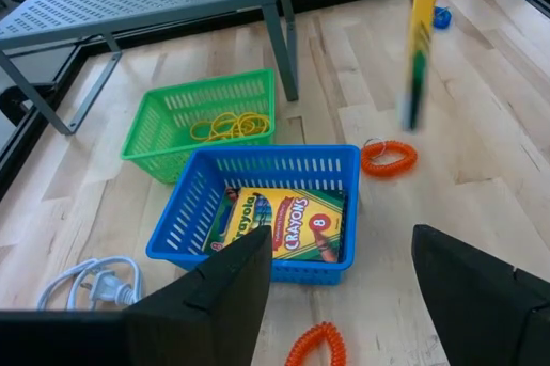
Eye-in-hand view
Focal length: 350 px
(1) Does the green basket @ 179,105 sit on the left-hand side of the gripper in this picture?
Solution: Yes
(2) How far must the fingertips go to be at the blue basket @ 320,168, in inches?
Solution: Around 7.8 inches, I'd say.
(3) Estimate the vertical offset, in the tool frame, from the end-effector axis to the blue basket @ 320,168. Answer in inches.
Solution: The gripper should go 1.6 inches down.
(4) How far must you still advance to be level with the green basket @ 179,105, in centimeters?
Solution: Roughly 31.5 centimeters.
